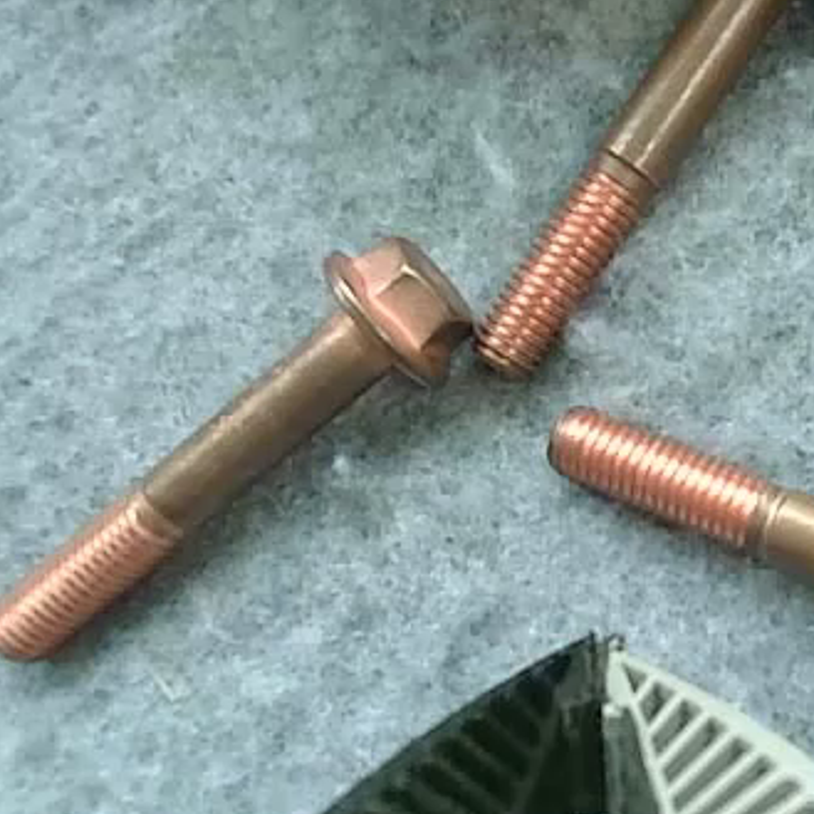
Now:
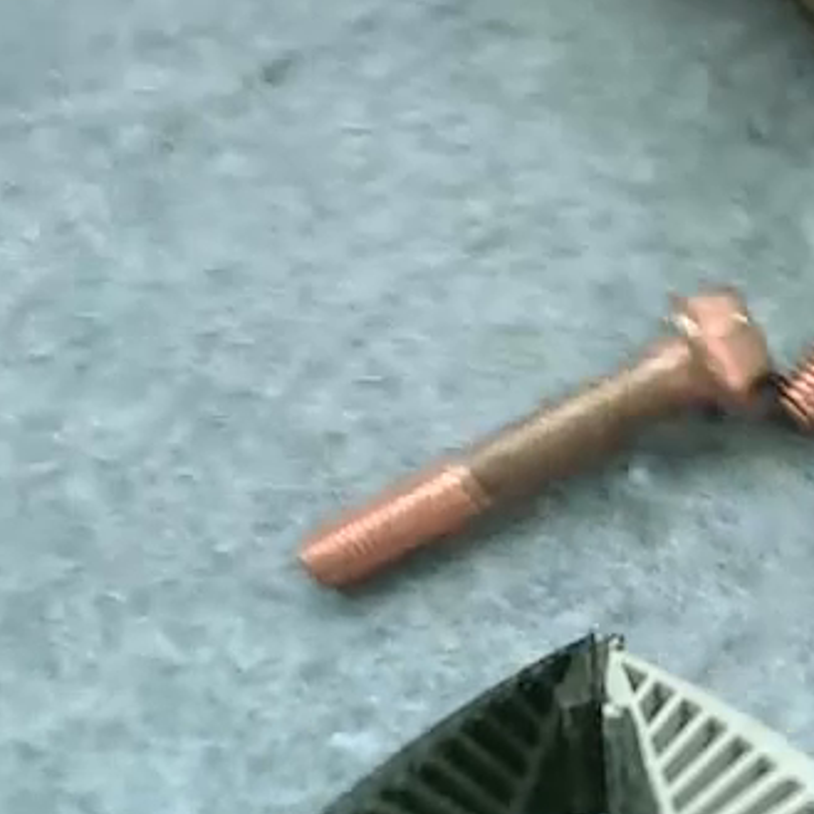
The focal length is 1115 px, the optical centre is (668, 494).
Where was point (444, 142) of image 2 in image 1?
[76, 140]
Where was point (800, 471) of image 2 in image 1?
[521, 421]
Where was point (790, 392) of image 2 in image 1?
[488, 338]
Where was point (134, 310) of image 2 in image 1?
out of view
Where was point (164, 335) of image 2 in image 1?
out of view
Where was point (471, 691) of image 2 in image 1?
[209, 739]
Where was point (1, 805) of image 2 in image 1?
out of view
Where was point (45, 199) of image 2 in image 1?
out of view
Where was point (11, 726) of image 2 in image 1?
out of view
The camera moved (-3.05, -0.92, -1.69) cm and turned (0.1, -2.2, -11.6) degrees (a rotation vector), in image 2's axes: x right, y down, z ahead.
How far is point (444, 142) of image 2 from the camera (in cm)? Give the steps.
Match in image 1: (76, 140)
Lens distortion: small
Corrected for the turn = (76, 140) rotated by (-0.1, 2.2, 11.6) degrees = (211, 43)
Disparity in x = 211 - 444 = -233 px
Pixels from centre = 211 - 668 = -457 px
Depth = (focal length · move right - pixels from centre · move ahead) / disparity = (1115 · (-3.05) - (-457) · (-1.69)) / (-233) = (-3400.75 - 772.33) / (-233) = -4173.08 / (-233) = 17.9 cm
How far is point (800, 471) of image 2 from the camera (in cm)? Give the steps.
Match in image 1: (521, 421)
Lens distortion: small
Corrected for the turn = (521, 421) rotated by (-0.1, 2.2, 11.6) degrees = (581, 400)
Disparity in x = 581 - 800 = -219 px
Pixels from centre = 581 - 668 = -87 px
Depth = (focal length · move right - pixels from centre · move ahead) / disparity = (1115 · (-3.05) - (-87) · (-1.69)) / (-219) = (-3400.75 - 147.03) / (-219) = -3547.78 / (-219) = 16.2 cm
